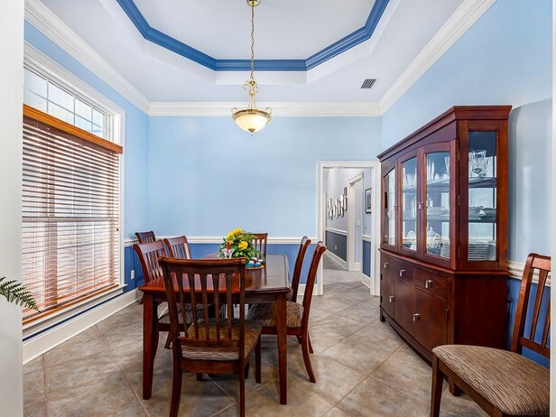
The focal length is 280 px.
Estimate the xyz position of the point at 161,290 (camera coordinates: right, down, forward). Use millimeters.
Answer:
(-717, 503, 1702)

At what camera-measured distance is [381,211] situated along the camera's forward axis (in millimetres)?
3091

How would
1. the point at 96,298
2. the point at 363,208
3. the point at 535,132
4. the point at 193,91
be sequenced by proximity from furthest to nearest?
the point at 363,208 > the point at 193,91 > the point at 96,298 > the point at 535,132

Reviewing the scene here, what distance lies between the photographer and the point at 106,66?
10.3 feet

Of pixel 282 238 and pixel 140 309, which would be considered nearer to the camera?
pixel 140 309

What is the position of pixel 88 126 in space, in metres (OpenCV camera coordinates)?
(-2.13, -0.92, 3.13)

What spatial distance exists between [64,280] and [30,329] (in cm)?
49

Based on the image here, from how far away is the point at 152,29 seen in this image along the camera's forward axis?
287 centimetres

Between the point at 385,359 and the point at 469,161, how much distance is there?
1684 mm

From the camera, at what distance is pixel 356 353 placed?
7.77 ft

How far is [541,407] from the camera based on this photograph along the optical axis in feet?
3.60

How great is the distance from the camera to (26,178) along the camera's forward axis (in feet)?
7.44

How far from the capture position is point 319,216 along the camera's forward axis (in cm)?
419

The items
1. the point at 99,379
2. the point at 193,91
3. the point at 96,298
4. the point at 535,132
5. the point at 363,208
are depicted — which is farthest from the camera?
the point at 363,208

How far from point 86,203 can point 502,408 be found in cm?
362

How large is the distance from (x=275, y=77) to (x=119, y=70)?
1.86 m

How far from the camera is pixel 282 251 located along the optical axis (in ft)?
13.8

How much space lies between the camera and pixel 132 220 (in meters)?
3.81

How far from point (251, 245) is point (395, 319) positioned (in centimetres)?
158

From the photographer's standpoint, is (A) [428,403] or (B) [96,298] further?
(B) [96,298]

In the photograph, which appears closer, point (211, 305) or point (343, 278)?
point (211, 305)

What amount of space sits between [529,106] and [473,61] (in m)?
0.72

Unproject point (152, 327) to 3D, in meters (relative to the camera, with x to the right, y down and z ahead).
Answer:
(-0.80, 0.76, 1.76)
